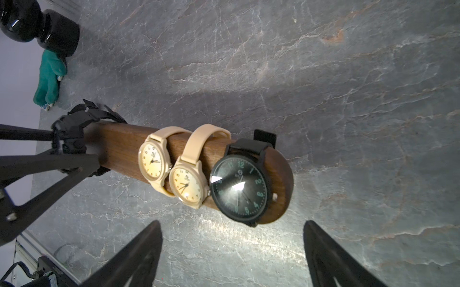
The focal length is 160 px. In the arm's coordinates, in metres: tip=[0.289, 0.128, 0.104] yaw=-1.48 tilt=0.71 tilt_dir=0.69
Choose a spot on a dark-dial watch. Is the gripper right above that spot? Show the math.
Dark-dial watch: at (240, 184)
Spot straight below the gripper: (237, 226)
Error right in the picture: about 0.003 m
Error up in the picture: about 0.025 m
Picture right, in the arm's axes = (cos(yaw), sin(yaw)) = (cos(-1.48), sin(-1.48)) = (0.091, -0.996)
Picture up, in the arm's axes = (-sin(yaw), cos(yaw)) = (0.996, 0.091)
Move = error right * picture right + error up * picture up = 0.003 * (0.091, -0.996) + 0.025 * (0.996, 0.091) = (0.025, -0.001) m
Goal = tip + move = (0.289, 0.128) + (0.025, -0.001) = (0.314, 0.127) m
Distance to move = sqrt(0.025^2 + (-0.001)^2) = 0.025 m
Lined up (within 0.02 m)? 0.025 >= 0.02, so no
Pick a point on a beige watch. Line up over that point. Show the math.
Beige watch: at (154, 159)
Spot straight below the gripper: (237, 226)
Error right in the picture: about -0.072 m
Error up in the picture: about 0.038 m
Picture right, in the arm's axes = (cos(yaw), sin(yaw)) = (cos(-1.48), sin(-1.48)) = (0.091, -0.996)
Picture up, in the arm's axes = (-sin(yaw), cos(yaw)) = (0.996, 0.091)
Move = error right * picture right + error up * picture up = -0.072 * (0.091, -0.996) + 0.038 * (0.996, 0.091) = (0.031, 0.075) m
Goal = tip + move = (0.289, 0.128) + (0.031, 0.075) = (0.320, 0.203) m
Distance to move = sqrt(0.031^2 + 0.075^2) = 0.081 m
Lined up before moving (within 0.02 m)? 0.081 >= 0.02, so no
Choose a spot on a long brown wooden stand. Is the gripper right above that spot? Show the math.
Long brown wooden stand: at (114, 140)
Spot straight below the gripper: (237, 226)
Error right in the picture: about -0.139 m
Error up in the picture: about 0.055 m
Picture right, in the arm's axes = (cos(yaw), sin(yaw)) = (cos(-1.48), sin(-1.48)) = (0.091, -0.996)
Picture up, in the arm's axes = (-sin(yaw), cos(yaw)) = (0.996, 0.091)
Move = error right * picture right + error up * picture up = -0.139 * (0.091, -0.996) + 0.055 * (0.996, 0.091) = (0.042, 0.143) m
Goal = tip + move = (0.289, 0.128) + (0.042, 0.143) = (0.331, 0.271) m
Distance to move = sqrt(0.042^2 + 0.143^2) = 0.149 m
Lined up (within 0.02 m)? 0.149 >= 0.02, so no
